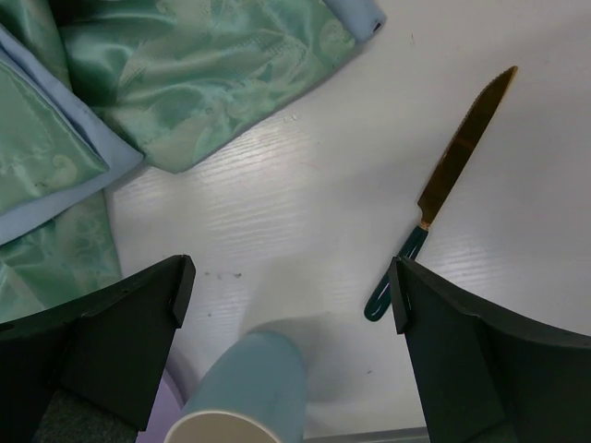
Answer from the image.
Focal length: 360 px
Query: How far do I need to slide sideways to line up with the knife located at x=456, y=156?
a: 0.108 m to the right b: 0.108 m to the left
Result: a
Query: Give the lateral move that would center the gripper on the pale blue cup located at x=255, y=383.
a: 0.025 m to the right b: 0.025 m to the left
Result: b
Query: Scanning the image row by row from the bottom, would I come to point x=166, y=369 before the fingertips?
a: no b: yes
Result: b
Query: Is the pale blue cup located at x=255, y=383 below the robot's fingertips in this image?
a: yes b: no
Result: a
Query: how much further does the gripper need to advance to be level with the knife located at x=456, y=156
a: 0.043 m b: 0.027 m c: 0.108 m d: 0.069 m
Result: c
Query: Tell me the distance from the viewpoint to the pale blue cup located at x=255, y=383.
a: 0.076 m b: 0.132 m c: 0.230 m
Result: c
